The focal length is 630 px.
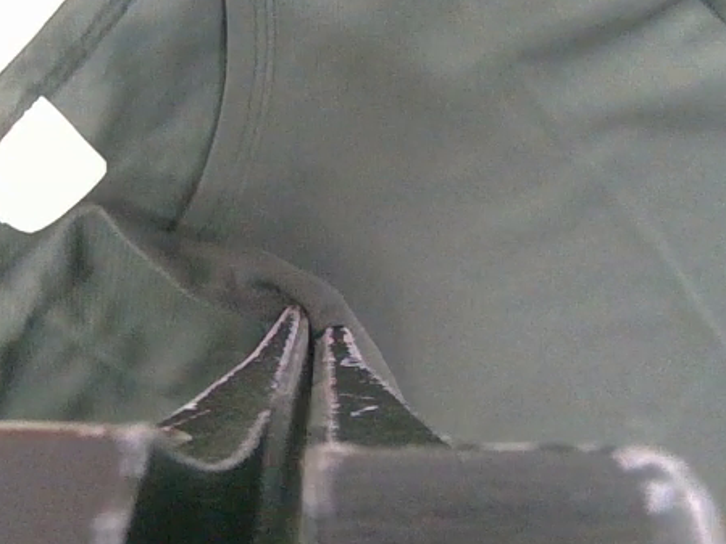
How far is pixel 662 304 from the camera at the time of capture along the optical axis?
295 mm

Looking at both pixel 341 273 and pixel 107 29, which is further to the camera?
pixel 341 273

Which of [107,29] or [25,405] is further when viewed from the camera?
[25,405]

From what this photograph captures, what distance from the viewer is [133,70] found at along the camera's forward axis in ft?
0.58

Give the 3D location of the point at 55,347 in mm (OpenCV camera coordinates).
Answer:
(-98, 24, 197)

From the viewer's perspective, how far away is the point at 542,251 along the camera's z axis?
257mm

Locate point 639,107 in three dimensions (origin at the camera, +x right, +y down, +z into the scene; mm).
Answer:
(108, -65, 247)

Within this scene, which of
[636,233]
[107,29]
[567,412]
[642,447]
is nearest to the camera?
[107,29]

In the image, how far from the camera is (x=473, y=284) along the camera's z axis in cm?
25.0

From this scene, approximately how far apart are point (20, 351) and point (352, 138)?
0.411ft

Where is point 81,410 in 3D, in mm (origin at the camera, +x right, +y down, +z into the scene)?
(-93, 46, 206)

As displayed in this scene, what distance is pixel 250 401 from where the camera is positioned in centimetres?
9.1

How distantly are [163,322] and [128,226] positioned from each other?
0.03m

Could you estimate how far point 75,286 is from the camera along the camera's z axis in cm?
19.3

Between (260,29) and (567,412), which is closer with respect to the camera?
(260,29)

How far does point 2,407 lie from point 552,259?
20.7 centimetres

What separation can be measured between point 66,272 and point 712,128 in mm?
256

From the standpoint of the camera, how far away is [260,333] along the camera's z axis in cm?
21.5

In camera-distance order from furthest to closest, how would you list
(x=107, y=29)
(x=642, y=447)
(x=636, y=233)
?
(x=642, y=447)
(x=636, y=233)
(x=107, y=29)

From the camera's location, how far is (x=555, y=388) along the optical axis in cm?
28.9

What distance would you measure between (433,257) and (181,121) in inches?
4.09

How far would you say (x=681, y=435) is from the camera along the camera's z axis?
1.107ft
